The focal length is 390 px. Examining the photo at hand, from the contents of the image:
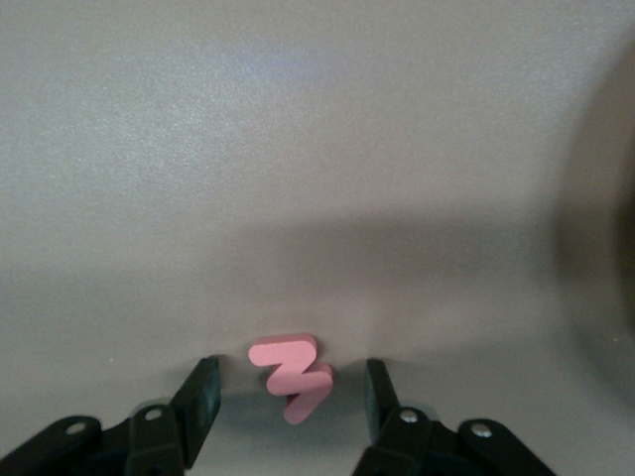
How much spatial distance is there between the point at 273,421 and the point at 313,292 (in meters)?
0.059

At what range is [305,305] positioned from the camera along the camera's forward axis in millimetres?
151

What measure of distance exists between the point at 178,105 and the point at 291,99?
42 millimetres

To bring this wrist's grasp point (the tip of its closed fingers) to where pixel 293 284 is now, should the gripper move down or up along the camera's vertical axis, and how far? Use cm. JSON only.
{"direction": "up", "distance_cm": 4.2}

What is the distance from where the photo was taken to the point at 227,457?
16.2 cm

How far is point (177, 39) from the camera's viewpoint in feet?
0.456

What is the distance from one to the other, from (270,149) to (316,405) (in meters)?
0.101

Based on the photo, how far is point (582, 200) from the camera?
141 mm

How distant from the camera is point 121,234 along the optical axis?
150mm

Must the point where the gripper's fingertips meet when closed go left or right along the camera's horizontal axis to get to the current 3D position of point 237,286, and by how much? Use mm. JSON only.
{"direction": "left", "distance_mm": 22}

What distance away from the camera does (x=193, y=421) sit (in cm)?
12.5

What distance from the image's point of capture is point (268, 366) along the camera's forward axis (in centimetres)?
15.6

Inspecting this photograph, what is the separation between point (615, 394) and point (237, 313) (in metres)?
0.154

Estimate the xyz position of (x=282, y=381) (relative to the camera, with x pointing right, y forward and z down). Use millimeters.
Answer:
(-15, 150, 56)

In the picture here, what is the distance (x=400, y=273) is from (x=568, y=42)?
10.2 centimetres

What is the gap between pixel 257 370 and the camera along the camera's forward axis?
15.6 centimetres

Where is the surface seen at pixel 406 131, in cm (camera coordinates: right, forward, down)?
(3.2, 14.1, -4.0)

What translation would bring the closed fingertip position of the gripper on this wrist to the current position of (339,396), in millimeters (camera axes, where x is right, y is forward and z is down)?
(19, -7, 4)

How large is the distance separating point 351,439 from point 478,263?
0.089 metres

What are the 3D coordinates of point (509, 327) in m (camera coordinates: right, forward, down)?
(0.074, 0.150, 0.035)

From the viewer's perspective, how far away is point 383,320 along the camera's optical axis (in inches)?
5.95

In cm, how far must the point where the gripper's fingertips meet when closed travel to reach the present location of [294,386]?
1.4
